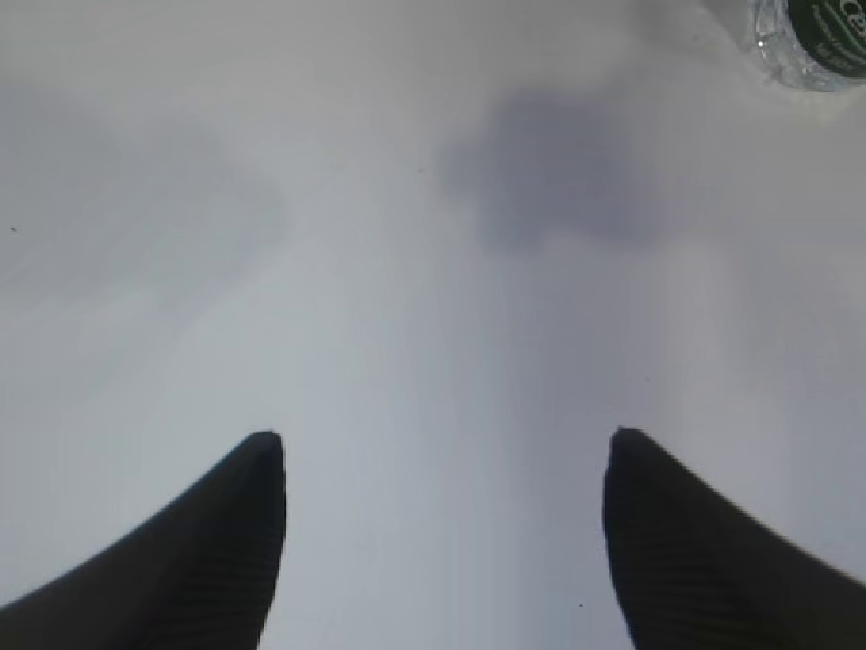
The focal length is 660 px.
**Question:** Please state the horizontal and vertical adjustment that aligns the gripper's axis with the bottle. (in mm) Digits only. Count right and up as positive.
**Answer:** +139, +74

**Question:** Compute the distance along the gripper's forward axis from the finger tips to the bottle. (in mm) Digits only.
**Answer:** 172

